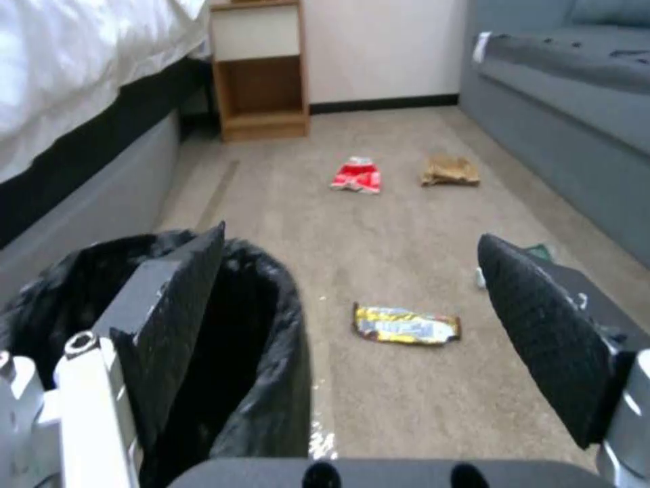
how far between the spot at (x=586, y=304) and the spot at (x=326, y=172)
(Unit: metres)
~1.16 m
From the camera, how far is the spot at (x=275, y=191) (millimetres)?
~1136 mm
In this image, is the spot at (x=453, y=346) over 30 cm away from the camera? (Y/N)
Y
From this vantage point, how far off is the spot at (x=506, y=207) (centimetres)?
~97 cm
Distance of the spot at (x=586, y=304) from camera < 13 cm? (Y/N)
Y
